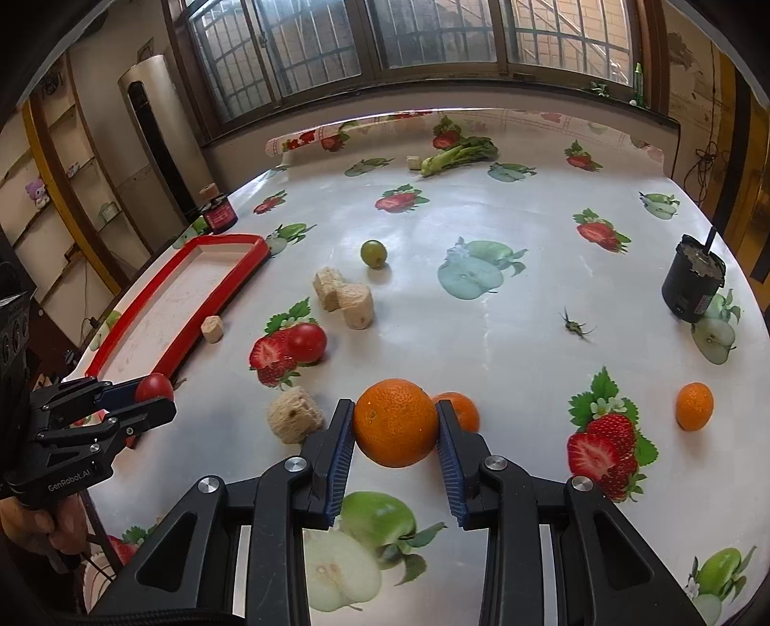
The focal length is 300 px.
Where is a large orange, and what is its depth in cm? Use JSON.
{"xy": [395, 423], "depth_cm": 10.1}
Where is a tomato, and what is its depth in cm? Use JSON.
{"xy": [154, 384], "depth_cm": 15.2}
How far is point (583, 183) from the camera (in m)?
0.353
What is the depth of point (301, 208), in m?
0.430
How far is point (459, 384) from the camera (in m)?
0.197
